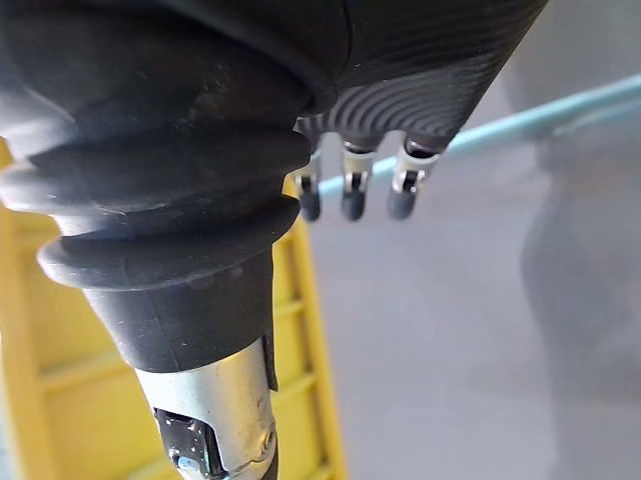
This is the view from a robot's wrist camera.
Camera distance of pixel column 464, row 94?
9.6 centimeters
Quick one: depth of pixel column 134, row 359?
7.2 centimeters
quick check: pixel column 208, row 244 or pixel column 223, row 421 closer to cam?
pixel column 208, row 244
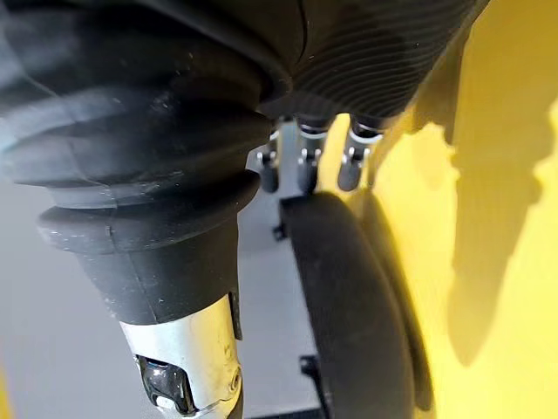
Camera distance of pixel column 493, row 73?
10.7 centimeters
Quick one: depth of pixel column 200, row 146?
5.2 centimeters
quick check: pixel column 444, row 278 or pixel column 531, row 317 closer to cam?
pixel column 531, row 317
